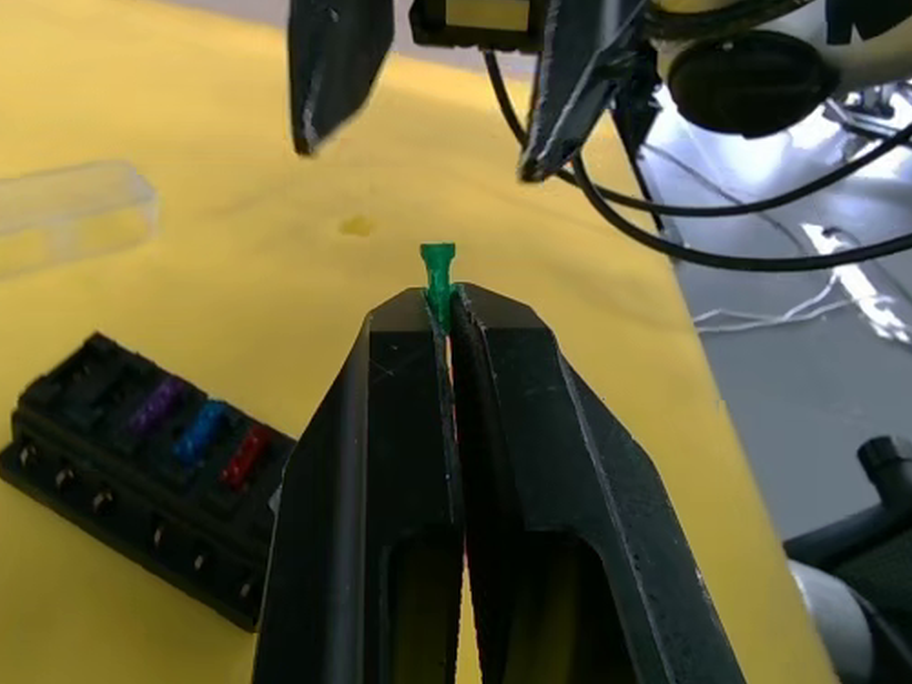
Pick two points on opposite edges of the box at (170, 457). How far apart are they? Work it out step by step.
Real span ≈ 4.7 cm
Opposite edges: (115, 547), (209, 396)
Span in the image = √((209 - 115)² + (547 - 396)²) = 178 px
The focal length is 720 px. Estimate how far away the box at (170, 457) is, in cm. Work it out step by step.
Depth = focal length × real span / span in the image = 720 × 4.7 / 178 = 19.0 cm
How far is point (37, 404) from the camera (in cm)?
19.7
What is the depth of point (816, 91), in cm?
28.7
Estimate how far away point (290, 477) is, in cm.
6.6
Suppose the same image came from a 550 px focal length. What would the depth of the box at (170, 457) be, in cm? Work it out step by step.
Depth = focal length × real span / span in the image = 550 × 4.7 / 178 = 14.5 cm
